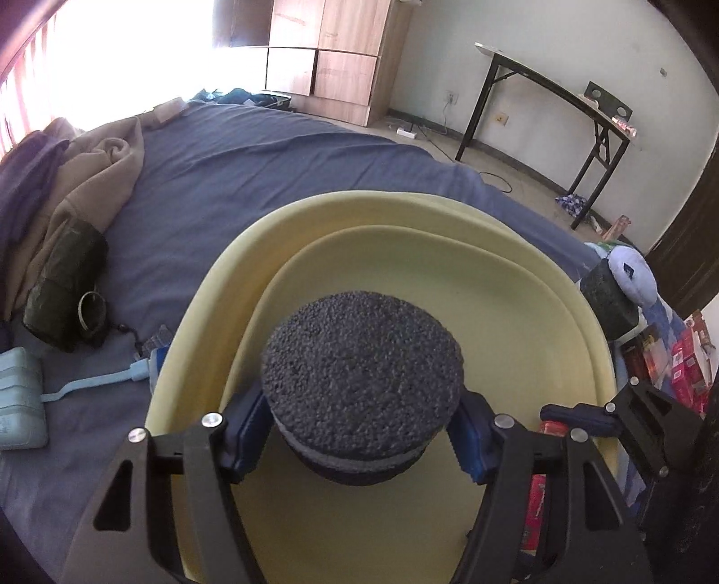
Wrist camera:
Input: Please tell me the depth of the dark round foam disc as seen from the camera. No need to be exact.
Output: roughly 3 inches
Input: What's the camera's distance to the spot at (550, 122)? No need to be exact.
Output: roughly 52 inches
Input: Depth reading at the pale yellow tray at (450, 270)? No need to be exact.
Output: roughly 7 inches
